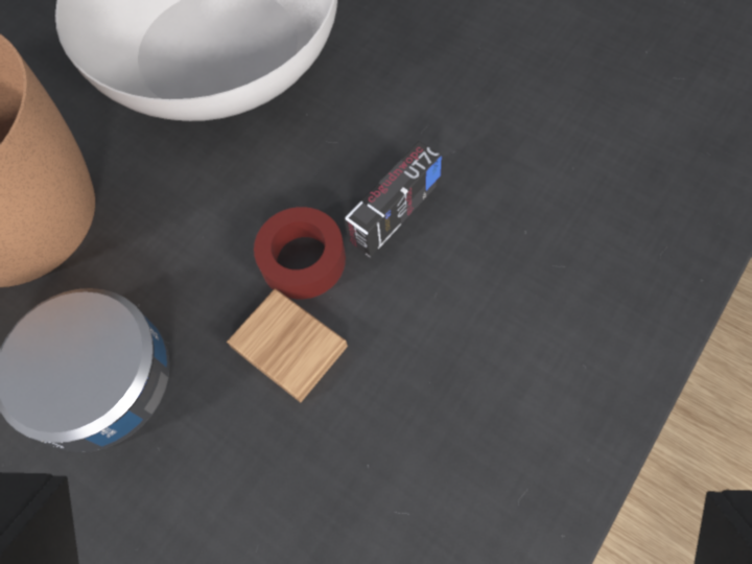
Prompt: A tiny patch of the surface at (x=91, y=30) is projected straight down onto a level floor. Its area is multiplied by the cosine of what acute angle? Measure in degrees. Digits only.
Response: 56

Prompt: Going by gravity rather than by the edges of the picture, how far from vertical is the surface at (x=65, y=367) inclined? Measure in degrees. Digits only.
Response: 90

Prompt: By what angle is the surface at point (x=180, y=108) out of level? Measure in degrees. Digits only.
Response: 83

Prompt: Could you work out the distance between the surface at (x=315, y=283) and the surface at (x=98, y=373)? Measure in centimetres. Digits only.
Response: 12.4

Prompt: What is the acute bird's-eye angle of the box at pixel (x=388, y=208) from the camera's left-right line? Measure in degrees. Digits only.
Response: 50

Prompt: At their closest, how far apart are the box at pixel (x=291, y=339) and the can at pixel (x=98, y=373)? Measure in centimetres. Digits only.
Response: 3.5

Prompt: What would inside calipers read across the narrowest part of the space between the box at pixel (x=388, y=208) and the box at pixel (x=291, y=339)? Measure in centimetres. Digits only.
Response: 5.2

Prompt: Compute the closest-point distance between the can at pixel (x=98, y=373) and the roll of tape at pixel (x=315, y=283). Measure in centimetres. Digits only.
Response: 6.7

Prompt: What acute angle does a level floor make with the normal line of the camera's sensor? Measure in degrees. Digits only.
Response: 65

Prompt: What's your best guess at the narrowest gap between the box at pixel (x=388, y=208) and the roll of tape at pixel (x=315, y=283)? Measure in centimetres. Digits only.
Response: 0.4

